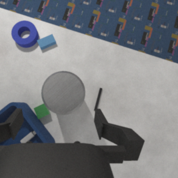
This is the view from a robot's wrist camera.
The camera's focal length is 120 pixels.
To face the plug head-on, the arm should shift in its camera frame down.
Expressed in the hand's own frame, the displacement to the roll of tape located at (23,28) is 4.2 inches left, 4.0 inches up and 9.5 inches forward.
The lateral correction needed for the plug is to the left.
